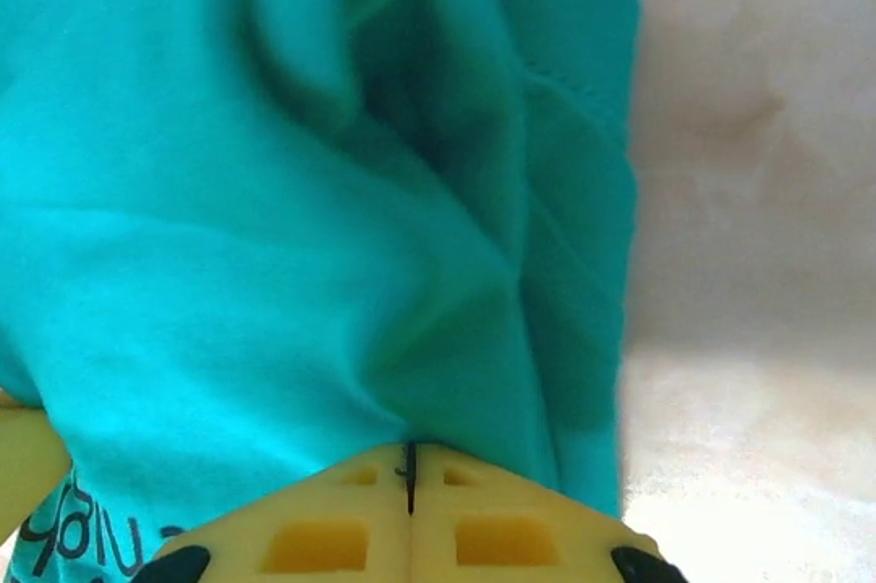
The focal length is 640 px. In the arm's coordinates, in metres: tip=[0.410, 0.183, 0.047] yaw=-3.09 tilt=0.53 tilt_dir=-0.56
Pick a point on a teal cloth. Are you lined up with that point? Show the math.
Teal cloth: at (264, 193)
Where the gripper would land: (458, 427)
Offset right in the image ≈ -0.036 m
Offset up in the image ≈ 0.039 m
Image right, in the arm's axes = (cos(yaw), sin(yaw)) = (cos(-3.09), sin(-3.09)) = (-0.999, -0.052)
Image up, in the arm's axes = (-sin(yaw), cos(yaw)) = (0.052, -0.999)
Move = offset right · image right + offset up · image up = -0.036 · (-0.999, -0.052) + 0.039 · (0.052, -0.999) = (0.038, -0.037) m
Goal = tip + move = (0.410, 0.183) + (0.038, -0.037) = (0.448, 0.146) m
Length of the move = √(0.038² + (-0.037)²) = 0.053 m
Lined up (within 0.02 m)? 0.053 ≥ 0.02, so no
